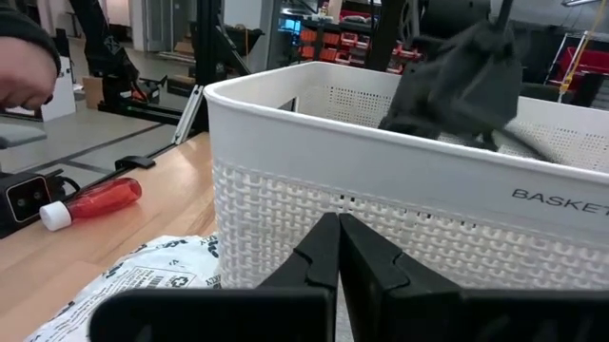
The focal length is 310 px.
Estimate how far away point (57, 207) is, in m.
0.342
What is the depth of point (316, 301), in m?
0.034
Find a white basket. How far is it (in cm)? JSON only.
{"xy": [305, 164], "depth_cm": 12.3}
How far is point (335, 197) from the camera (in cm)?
12.7
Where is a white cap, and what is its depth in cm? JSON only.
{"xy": [55, 218], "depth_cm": 33.9}
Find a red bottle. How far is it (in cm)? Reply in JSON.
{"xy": [117, 193], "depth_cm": 40.0}
